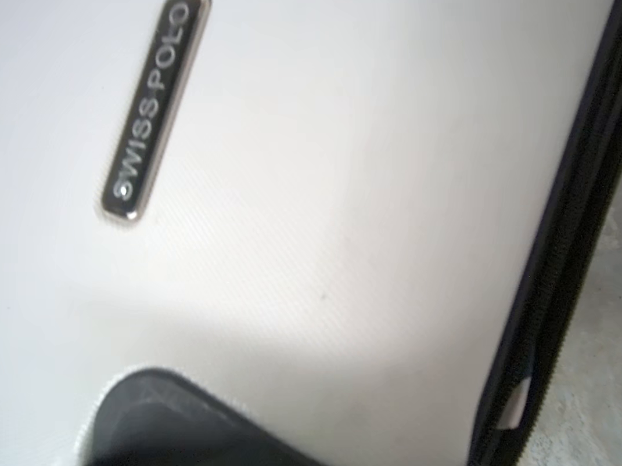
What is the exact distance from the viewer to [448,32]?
0.08 meters

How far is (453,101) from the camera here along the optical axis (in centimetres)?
7.7

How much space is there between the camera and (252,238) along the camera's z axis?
0.08 metres

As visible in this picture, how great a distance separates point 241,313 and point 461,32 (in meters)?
0.07

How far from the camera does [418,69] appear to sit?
78mm

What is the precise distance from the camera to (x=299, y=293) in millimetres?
72

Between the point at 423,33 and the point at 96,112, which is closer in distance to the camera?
the point at 423,33

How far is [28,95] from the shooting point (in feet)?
0.40

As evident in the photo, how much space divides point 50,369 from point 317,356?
0.07 m

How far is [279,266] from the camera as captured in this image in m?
0.07

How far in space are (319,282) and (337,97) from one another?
0.113ft

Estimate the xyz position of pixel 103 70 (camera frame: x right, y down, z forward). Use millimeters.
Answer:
(-58, -42, 108)

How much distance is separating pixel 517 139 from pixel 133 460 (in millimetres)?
97

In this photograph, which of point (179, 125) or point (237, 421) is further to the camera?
point (179, 125)

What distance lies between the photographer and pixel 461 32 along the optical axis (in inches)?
3.10

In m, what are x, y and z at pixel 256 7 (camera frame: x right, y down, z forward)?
(-0.013, -0.047, 0.092)

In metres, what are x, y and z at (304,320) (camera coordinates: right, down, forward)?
(-0.002, 0.015, 0.071)

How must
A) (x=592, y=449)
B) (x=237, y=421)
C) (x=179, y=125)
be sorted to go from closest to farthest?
(x=237, y=421) → (x=179, y=125) → (x=592, y=449)

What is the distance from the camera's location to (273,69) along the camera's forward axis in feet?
0.28

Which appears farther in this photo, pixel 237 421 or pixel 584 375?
pixel 584 375

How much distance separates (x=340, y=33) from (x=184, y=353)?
0.07 m

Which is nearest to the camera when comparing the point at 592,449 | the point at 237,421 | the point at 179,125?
the point at 237,421

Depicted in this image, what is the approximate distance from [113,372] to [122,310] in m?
0.01
